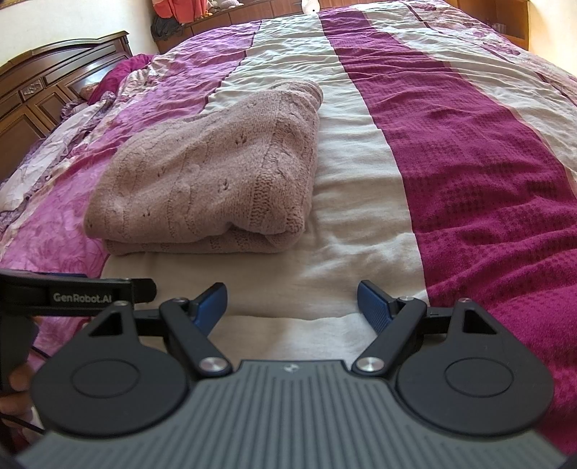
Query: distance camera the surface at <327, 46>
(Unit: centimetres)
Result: 62.9 centimeters
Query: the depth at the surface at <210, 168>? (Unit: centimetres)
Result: 18.7 centimeters
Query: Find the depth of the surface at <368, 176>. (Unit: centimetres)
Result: 20.4 centimeters
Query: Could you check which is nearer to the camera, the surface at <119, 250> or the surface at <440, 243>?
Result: the surface at <440, 243>
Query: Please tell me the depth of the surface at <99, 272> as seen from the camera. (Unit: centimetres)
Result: 22.0 centimeters
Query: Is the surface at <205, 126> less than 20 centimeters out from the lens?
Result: no
